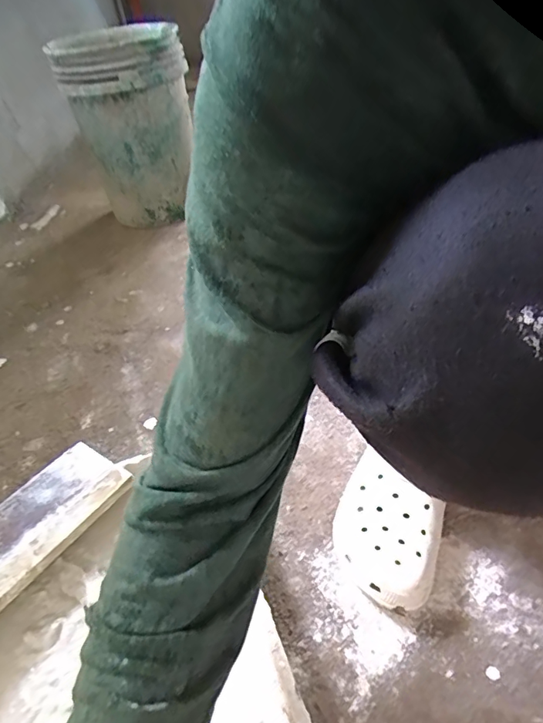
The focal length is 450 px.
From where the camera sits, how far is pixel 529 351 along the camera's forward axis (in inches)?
4.85

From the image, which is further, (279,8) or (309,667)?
(309,667)

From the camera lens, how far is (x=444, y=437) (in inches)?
5.74

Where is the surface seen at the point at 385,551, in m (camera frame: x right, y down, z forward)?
(0.116, 0.194, 0.460)

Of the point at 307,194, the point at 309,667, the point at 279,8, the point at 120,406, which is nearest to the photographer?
the point at 279,8

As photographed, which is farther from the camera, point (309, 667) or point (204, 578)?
point (309, 667)

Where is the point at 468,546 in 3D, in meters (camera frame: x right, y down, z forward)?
(0.220, 0.206, 0.504)

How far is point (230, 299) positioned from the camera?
0.735 feet

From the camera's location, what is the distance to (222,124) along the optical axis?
0.19 m

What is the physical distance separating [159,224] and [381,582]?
101.1 centimetres

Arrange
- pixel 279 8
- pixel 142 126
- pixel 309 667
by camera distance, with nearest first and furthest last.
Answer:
pixel 279 8, pixel 309 667, pixel 142 126

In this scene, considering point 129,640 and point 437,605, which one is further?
point 437,605

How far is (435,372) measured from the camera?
139mm

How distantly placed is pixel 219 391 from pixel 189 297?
0.185ft

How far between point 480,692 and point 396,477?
0.20 metres

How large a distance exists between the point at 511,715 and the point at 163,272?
3.022 ft

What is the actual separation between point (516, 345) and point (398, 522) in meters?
0.40

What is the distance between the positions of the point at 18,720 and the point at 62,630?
7.1 cm

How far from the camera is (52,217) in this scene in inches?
53.91

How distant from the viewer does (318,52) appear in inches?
6.47

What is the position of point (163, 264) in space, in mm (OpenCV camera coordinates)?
(-250, -223, 1040)

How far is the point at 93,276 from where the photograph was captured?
103.1 centimetres

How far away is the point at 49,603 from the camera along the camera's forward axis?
18.18 inches
